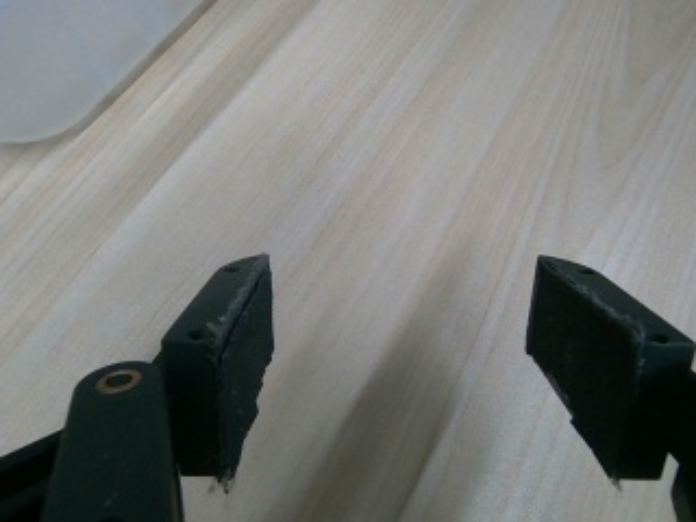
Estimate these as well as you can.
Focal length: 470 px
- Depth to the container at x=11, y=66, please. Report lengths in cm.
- 12.0 centimetres.
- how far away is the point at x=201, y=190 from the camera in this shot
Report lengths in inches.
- 5.7 inches.
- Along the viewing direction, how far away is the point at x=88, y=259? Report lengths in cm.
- 13.5 centimetres.
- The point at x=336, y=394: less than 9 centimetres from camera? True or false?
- False.
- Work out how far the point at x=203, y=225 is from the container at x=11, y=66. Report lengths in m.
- 0.060 metres.
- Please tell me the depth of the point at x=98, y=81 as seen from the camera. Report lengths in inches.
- 5.6 inches.
